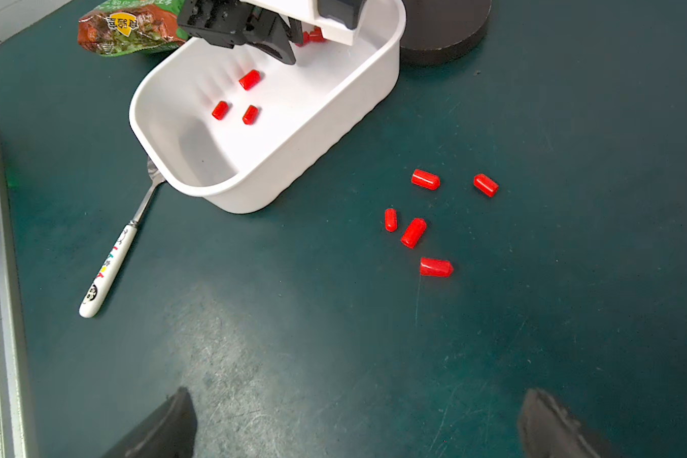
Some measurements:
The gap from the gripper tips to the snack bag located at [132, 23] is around 44.9 cm.
